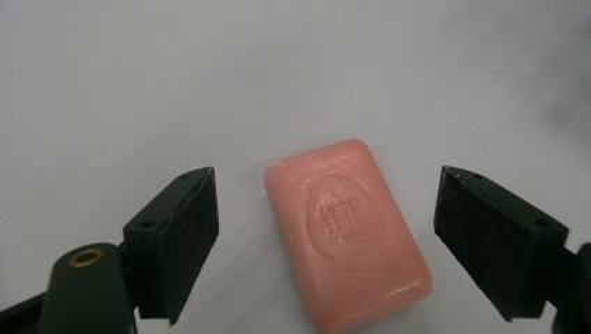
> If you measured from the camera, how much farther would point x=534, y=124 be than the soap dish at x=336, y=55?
not visible
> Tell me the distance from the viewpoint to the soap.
about 12.7 cm
